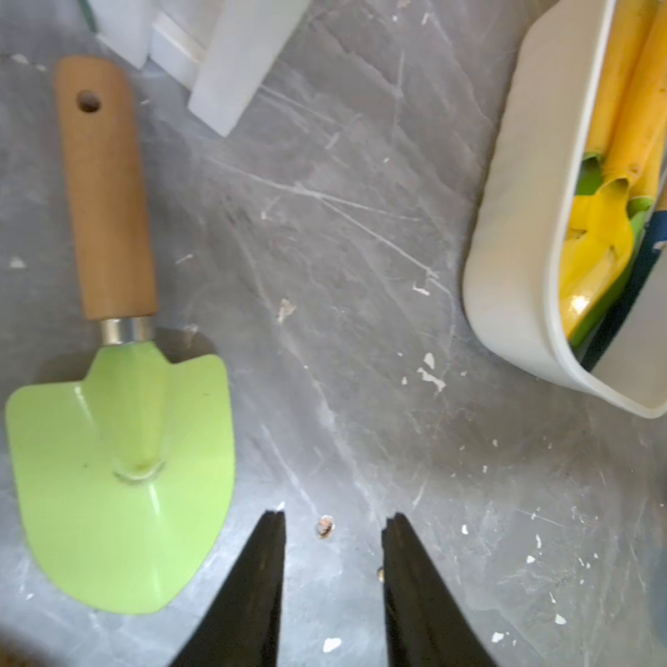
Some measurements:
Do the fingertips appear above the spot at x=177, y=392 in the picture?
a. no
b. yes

a

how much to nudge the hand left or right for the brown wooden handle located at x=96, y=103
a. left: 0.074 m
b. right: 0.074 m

a

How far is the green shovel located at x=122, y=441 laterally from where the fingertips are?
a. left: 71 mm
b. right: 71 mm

a

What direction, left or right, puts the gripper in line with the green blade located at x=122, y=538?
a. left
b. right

a

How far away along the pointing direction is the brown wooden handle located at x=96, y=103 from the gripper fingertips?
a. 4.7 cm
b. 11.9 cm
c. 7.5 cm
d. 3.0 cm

c

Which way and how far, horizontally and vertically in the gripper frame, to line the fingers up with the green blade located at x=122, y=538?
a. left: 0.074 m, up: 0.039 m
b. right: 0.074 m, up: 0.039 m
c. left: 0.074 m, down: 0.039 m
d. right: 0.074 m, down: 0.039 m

c

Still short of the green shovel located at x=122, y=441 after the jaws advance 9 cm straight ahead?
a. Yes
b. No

b

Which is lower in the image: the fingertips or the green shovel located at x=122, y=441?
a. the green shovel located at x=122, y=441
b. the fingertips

b

